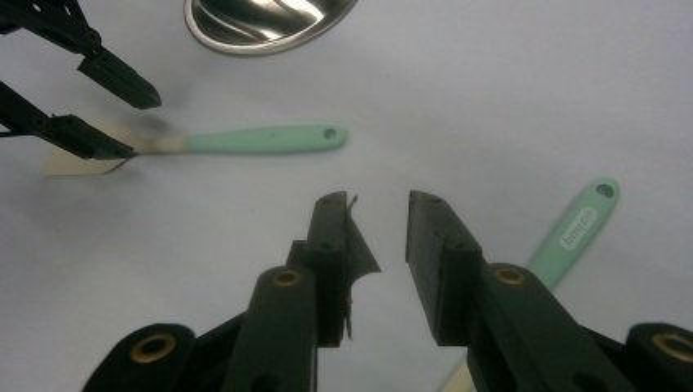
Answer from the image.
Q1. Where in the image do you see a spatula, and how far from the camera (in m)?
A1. (x=263, y=138), 0.227 metres

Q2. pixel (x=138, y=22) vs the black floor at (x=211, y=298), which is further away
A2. Black floor not visible.

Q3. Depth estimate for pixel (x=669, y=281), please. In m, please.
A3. 0.161 metres.

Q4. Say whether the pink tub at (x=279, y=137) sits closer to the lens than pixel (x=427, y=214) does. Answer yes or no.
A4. Not found.

